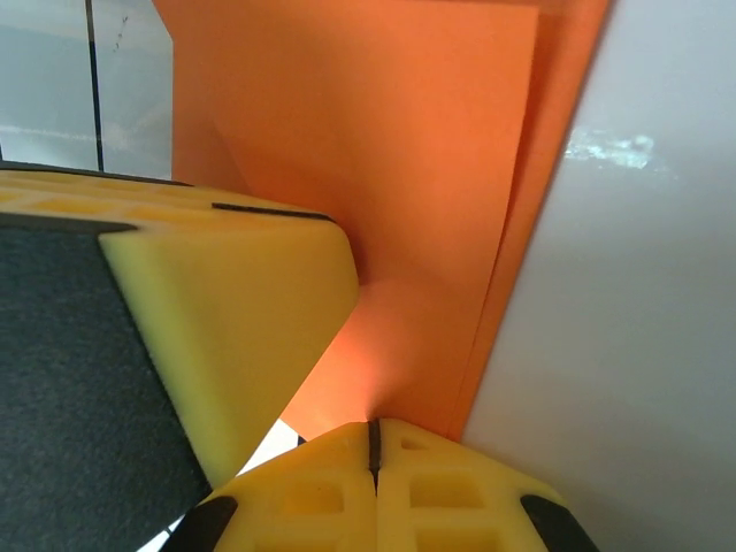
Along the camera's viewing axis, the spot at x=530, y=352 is 7 centimeters out.
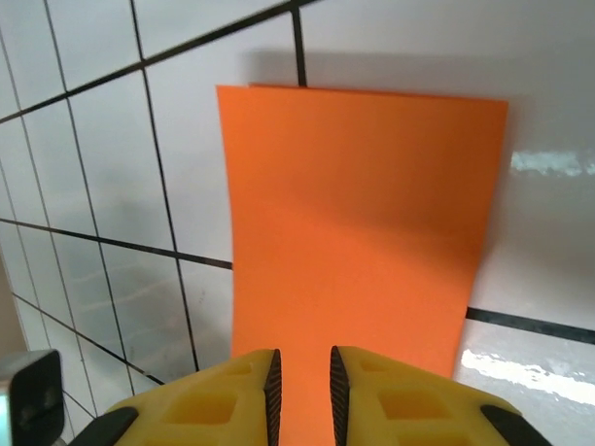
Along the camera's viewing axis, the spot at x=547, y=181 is 9 centimeters out.
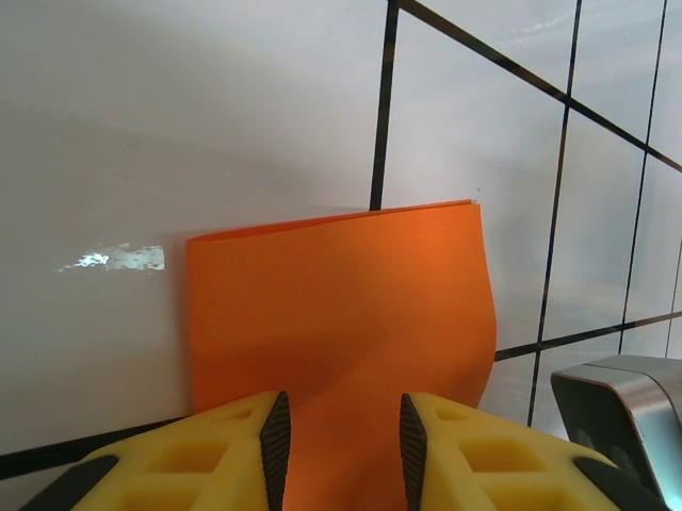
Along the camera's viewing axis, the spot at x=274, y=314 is 9 centimeters out.
